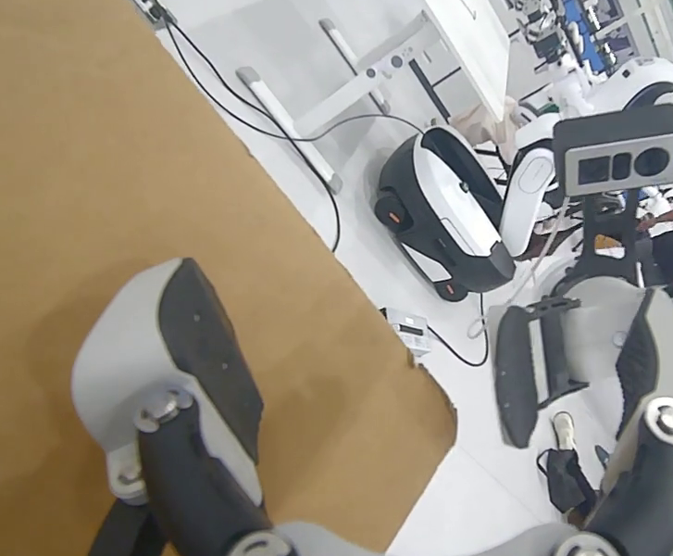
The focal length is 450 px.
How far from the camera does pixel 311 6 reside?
81.73 inches

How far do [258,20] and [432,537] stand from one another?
6.638 feet

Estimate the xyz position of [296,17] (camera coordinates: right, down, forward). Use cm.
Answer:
(-17.8, -113.4, 195.0)

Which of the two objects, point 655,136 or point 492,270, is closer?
point 655,136

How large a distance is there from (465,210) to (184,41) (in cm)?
111.1

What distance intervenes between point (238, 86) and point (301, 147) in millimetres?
275

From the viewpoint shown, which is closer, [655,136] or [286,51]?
[655,136]

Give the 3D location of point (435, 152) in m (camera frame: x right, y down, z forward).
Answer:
(0.427, -0.549, 1.883)

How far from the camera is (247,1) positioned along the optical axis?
1.746 m

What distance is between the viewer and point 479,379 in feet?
6.570

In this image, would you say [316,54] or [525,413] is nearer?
[525,413]

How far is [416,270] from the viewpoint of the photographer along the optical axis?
1.901m

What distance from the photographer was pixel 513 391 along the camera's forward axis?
0.170m

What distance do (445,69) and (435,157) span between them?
1590mm

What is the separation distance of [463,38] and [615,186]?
1201 millimetres

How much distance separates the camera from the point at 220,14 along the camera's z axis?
1604 mm

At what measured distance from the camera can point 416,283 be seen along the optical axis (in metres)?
1.868

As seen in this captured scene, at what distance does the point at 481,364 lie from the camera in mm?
2054

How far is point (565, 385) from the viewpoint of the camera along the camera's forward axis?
20.3cm

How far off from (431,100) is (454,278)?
1.558 m

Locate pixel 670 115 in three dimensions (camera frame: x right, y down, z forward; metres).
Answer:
(0.169, -0.084, 0.195)
